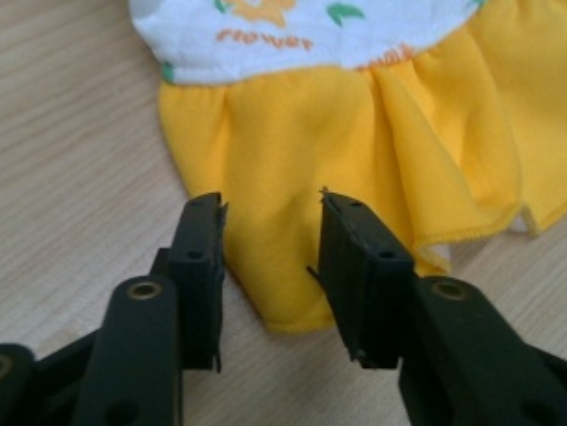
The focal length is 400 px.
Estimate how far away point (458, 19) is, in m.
0.15
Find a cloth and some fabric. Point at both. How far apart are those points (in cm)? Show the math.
Cloth: at (466, 136), depth: about 13.7 cm
Fabric: at (228, 32), depth: about 13.3 cm
Difference across the image: about 8.8 cm
Depth difference = 13.7 - 13.3 = 0.4 cm
Distance = sqrt(difference across the image^2 + depth difference^2) = sqrt(8.8^2 + 0.4^2) = 8.8 cm
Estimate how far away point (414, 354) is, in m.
0.07
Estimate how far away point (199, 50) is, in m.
0.13
